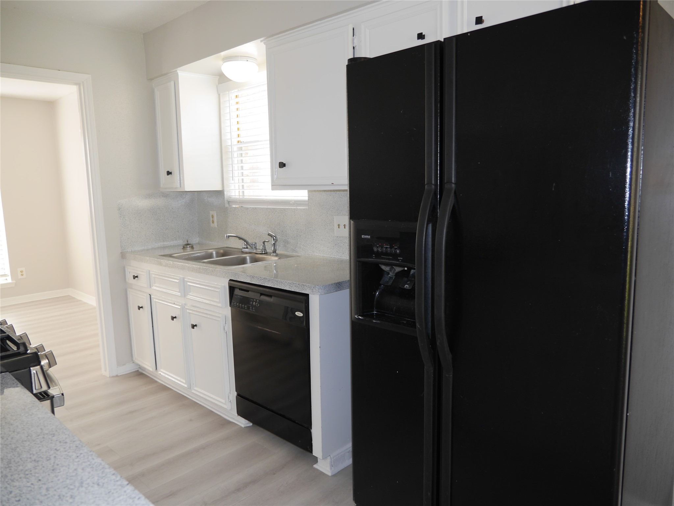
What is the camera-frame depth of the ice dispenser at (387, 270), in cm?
170.8
